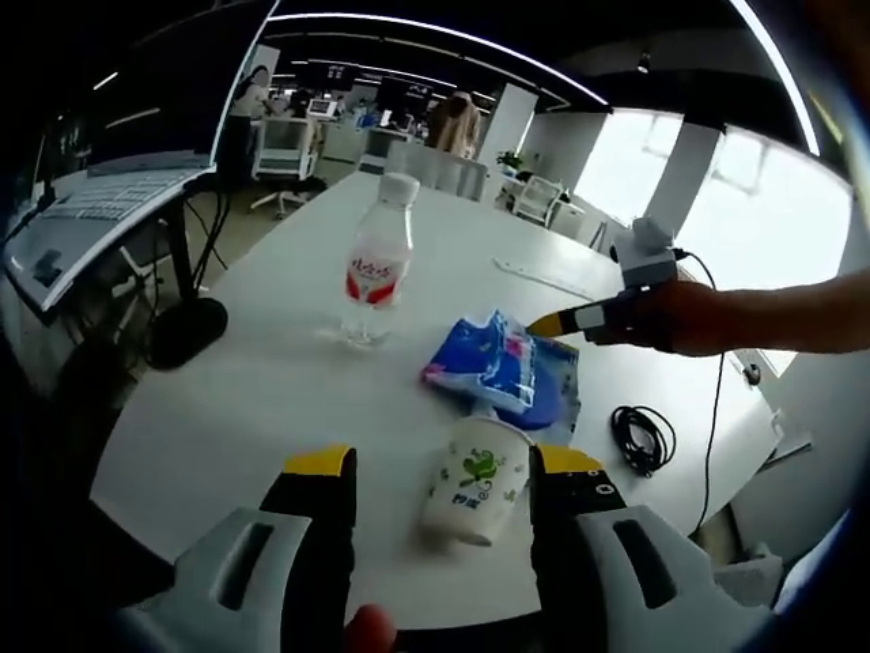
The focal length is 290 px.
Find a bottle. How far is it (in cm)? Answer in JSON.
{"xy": [382, 250], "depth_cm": 22.3}
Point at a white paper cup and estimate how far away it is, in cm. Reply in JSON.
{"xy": [481, 476], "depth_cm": 16.1}
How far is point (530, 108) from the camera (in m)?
4.569
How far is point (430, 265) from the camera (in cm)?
49.0
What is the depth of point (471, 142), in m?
2.455
